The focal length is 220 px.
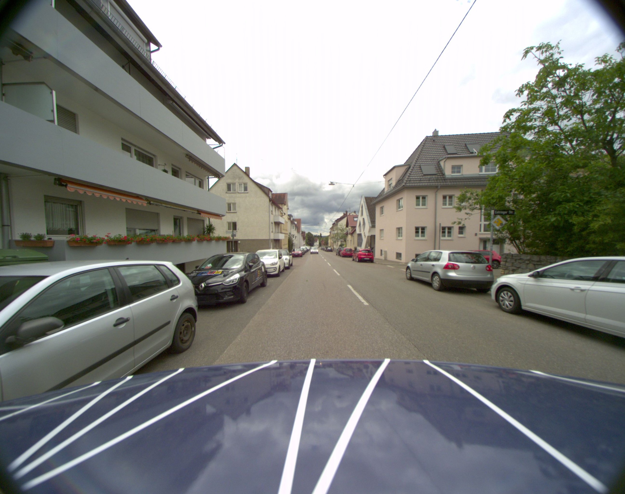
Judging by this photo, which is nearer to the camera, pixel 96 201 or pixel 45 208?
pixel 45 208

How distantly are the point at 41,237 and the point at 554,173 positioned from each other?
1705 centimetres

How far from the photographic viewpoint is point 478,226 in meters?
19.8

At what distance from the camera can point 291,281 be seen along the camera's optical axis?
10.8 metres

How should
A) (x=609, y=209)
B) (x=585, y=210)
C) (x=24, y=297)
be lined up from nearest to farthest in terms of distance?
1. (x=24, y=297)
2. (x=609, y=209)
3. (x=585, y=210)

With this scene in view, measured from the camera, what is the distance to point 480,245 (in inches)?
790

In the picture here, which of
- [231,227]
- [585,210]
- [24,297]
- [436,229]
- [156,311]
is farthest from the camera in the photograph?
[231,227]

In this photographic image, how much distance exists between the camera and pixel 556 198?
7769 mm

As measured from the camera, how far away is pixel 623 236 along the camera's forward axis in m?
6.45

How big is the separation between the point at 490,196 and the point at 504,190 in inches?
18.6

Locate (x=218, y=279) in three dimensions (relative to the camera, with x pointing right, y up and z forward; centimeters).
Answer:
(-260, -80, 597)

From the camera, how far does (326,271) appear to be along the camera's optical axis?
14279 mm

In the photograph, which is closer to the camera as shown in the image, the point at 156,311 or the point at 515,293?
the point at 156,311

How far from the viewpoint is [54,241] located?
647cm

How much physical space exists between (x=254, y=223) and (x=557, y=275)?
1155 inches

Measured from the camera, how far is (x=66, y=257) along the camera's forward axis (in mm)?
5404

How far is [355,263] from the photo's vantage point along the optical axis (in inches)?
846

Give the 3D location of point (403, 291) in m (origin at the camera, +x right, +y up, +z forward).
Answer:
(3.42, -1.58, 8.36)

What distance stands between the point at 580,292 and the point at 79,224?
12.7 meters

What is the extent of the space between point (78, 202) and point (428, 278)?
39.2 ft

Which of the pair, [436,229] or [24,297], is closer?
[24,297]

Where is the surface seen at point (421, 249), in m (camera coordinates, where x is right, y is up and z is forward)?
(10.08, -0.01, 20.58)

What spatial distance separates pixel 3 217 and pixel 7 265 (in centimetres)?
204
